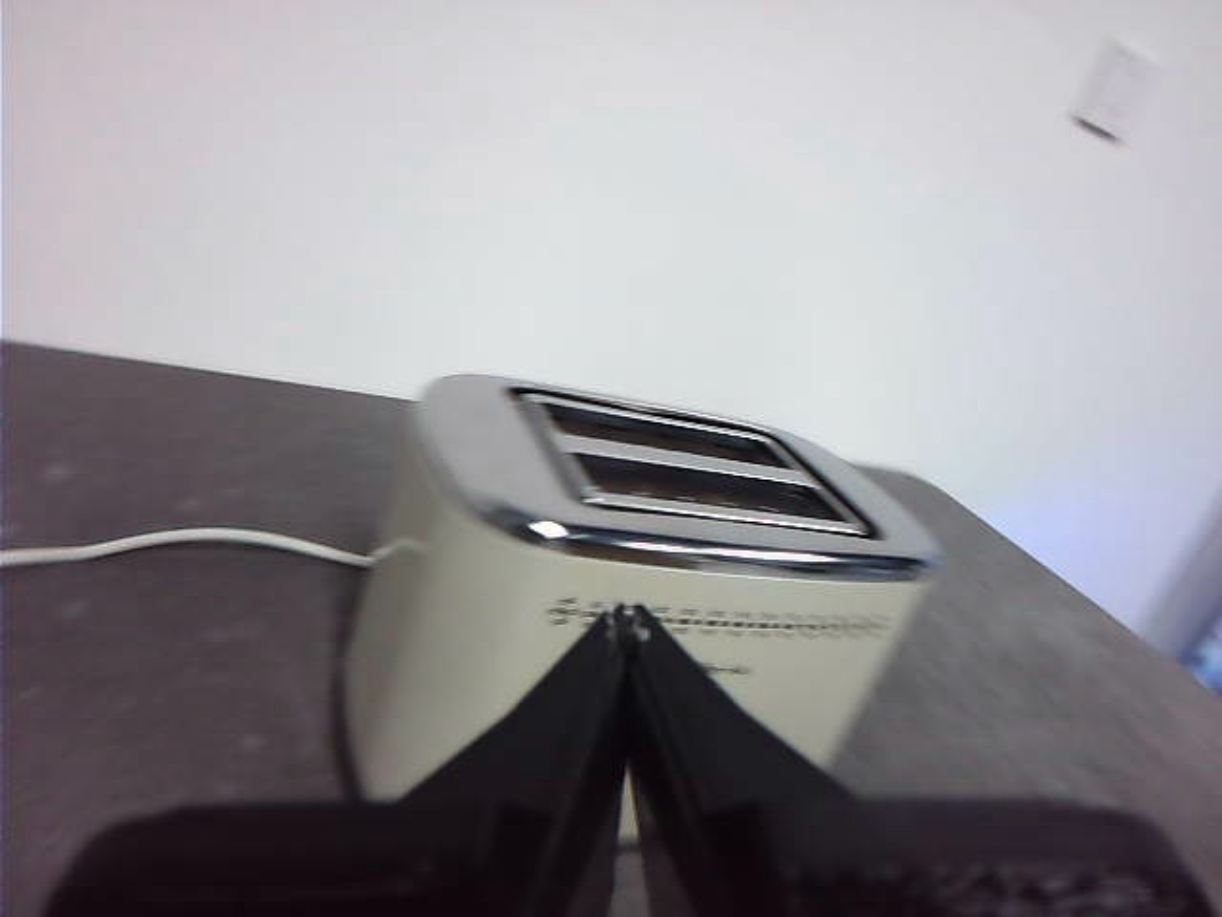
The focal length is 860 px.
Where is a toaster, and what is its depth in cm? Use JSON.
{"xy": [548, 507], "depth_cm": 32.2}
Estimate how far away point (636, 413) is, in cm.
45.3
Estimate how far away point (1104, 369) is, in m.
1.140
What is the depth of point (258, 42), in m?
0.657
